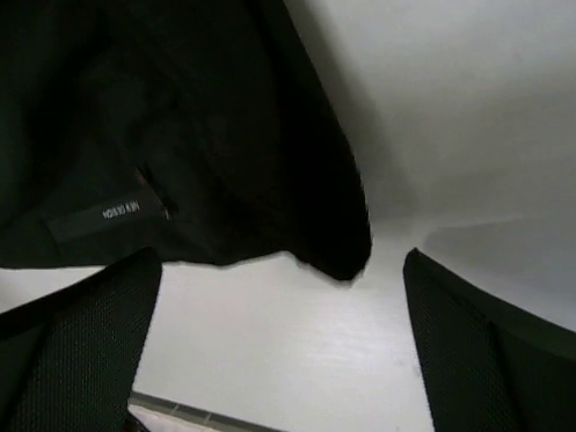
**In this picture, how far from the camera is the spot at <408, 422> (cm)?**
About 24.4 cm

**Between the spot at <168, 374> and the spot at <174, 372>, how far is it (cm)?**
About 1.6 cm

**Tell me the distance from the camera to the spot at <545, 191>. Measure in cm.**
About 12.0 cm

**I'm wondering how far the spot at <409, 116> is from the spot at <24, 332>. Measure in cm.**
About 10.3 cm

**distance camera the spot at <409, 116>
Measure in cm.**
About 12.5 cm

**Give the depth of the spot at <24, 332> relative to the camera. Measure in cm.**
About 8.1 cm

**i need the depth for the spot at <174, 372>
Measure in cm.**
About 37.9 cm

